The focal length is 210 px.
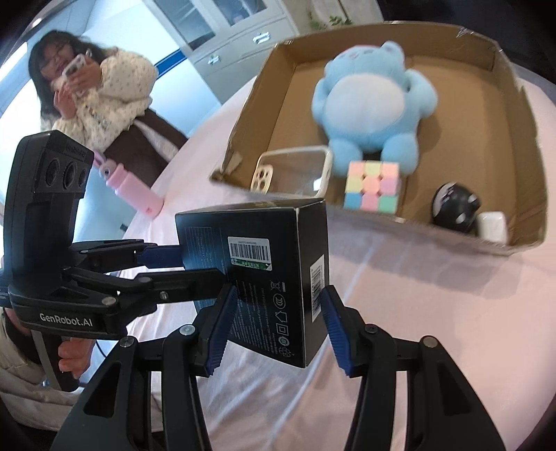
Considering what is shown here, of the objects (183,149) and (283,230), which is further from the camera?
(183,149)

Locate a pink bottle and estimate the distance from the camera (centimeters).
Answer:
(132, 187), 43.3 centimeters

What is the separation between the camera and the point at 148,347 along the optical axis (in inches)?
2.58

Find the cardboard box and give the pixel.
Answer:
(522,115)

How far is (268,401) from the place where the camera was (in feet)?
0.599

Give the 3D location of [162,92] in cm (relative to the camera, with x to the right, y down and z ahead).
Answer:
(-74.4, -90.2, 103.8)

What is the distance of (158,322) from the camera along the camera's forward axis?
1.028 feet

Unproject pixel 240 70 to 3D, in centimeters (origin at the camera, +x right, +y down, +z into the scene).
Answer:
(-21.4, -96.2, 100.8)

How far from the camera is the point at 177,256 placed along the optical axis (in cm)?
15.3

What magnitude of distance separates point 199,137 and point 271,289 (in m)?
0.702

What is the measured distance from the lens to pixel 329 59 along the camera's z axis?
318 mm

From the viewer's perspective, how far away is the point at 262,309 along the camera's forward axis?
118 millimetres

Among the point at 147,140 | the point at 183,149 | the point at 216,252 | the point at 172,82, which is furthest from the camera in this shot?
the point at 172,82

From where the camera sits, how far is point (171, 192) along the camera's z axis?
1.721 ft

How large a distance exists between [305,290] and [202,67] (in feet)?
5.123

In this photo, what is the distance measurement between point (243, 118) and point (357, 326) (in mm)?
324

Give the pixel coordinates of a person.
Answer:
(100, 93)

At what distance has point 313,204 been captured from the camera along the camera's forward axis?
4.13 inches

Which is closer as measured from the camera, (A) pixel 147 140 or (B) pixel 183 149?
(A) pixel 147 140

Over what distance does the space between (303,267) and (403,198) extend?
19.4 cm
